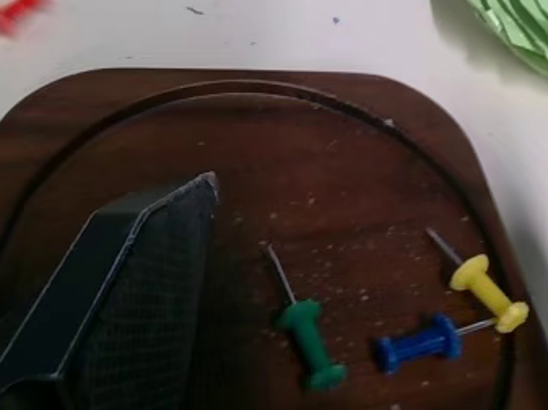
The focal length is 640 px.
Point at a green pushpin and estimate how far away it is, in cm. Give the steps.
Location: (298, 319)
Edges: (270, 246), (328, 388)
Apparent span = sqrt((328 - 270)**2 + (388 - 246)**2) = 153 px
Real span ~ 3.0 cm
Distance from the camera = focal length * real span / apparent span = 640 * 3.0 / 153 = 12.5 cm
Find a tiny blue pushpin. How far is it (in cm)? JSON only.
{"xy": [439, 339], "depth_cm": 12.5}
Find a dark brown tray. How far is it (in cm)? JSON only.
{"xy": [334, 165], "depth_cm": 14.5}
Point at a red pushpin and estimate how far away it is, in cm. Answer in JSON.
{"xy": [2, 21], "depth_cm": 15.1}
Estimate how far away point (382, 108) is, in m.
0.156
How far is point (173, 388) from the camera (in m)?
0.079
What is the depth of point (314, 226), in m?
0.135
